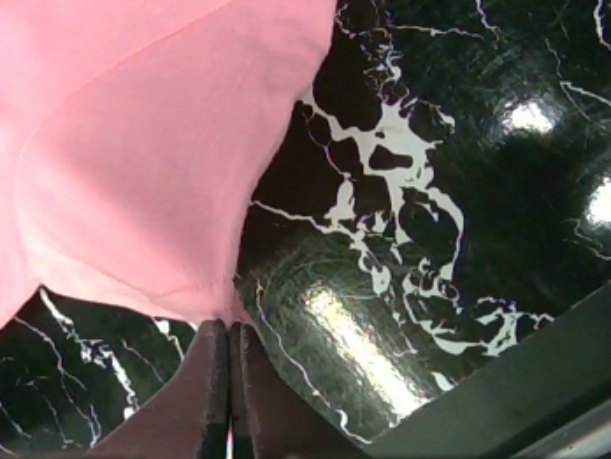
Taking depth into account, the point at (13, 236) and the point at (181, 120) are 0.129 m apart.
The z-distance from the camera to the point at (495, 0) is 0.263 m.
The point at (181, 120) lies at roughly 0.294 m from the camera.
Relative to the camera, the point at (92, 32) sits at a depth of 0.318 m.
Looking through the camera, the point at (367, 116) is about 0.286 m away.
